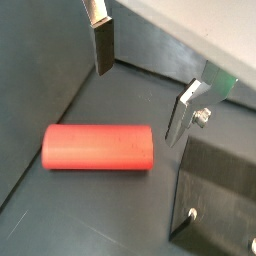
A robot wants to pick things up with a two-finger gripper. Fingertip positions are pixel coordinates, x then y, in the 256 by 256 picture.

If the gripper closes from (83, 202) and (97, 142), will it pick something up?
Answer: No

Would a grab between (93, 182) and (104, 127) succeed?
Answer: Yes

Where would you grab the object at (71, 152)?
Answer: [[95, 123], [108, 190]]

